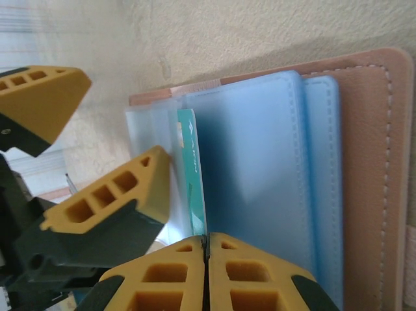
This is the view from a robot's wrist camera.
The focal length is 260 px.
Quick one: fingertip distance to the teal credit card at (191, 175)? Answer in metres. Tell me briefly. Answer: About 0.027 metres.
